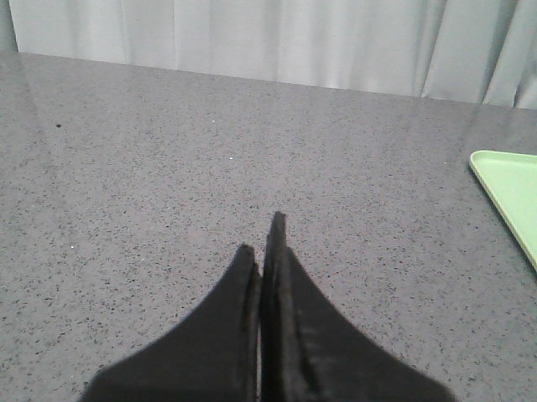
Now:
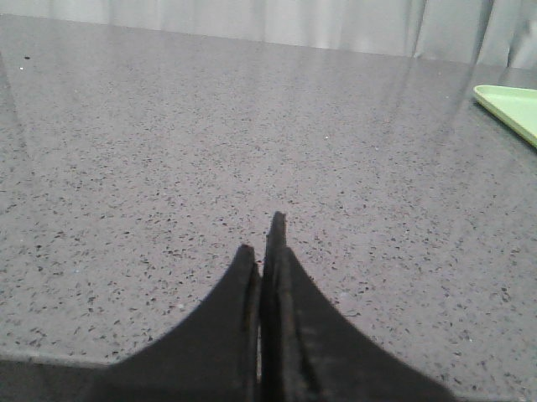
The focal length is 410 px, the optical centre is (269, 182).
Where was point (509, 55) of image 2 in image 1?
[516, 96]
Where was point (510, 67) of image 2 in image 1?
[516, 107]
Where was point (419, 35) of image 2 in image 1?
[426, 76]
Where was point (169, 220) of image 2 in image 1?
hidden
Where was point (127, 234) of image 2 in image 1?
hidden
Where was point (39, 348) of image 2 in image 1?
out of view
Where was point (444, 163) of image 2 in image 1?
[427, 262]
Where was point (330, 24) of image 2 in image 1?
[340, 65]
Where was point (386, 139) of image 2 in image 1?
[378, 228]
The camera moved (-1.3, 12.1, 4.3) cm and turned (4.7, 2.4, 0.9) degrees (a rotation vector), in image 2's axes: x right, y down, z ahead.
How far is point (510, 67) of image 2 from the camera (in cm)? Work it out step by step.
Match in image 1: (516, 107)
Lens distortion: small
Without the rotation = (516, 107) rotated by (-4.7, -2.4, -0.9) degrees = (490, 139)
Shift in y = 139 - 67 = 72 px
Pixels from centre = 139 - 182 = -43 px
Depth = (focal length * move down - pixels from centre * move ahead) / shift = (410 * 12.1 - (-43) * 4.3) / 72 = (4961 - (-184.9)) / 72 = 5145.9 / 72 = 71.5 cm
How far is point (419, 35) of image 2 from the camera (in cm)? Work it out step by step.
Match in image 1: (426, 76)
Lens distortion: small
Without the rotation = (426, 76) rotated by (-4.7, -2.4, -0.9) degrees = (403, 110)
Shift in y = 110 - 35 = 75 px
Pixels from centre = 110 - 182 = -72 px
Depth = (focal length * move down - pixels from centre * move ahead) / shift = (410 * 12.1 - (-72) * 4.3) / 75 = (4961 - (-309.6)) / 75 = 5270.6 / 75 = 70.3 cm
